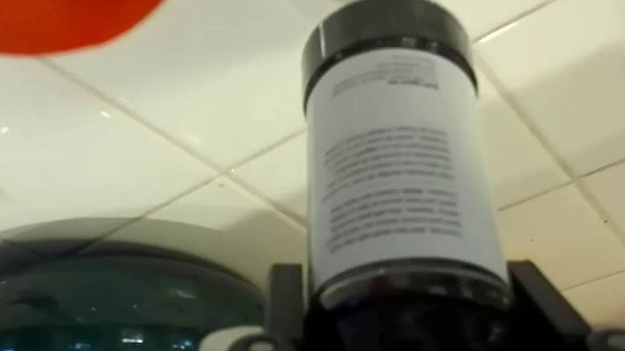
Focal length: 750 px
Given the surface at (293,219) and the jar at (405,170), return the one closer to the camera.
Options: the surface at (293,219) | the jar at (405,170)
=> the jar at (405,170)
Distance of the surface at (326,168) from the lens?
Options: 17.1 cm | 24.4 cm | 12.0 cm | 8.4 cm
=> 17.1 cm
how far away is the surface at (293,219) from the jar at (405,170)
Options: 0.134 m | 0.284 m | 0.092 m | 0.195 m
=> 0.195 m
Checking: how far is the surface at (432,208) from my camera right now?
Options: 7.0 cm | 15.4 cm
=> 15.4 cm
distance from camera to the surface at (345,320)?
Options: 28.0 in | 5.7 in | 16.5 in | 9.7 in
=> 5.7 in
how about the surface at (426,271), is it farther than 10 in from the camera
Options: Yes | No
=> No
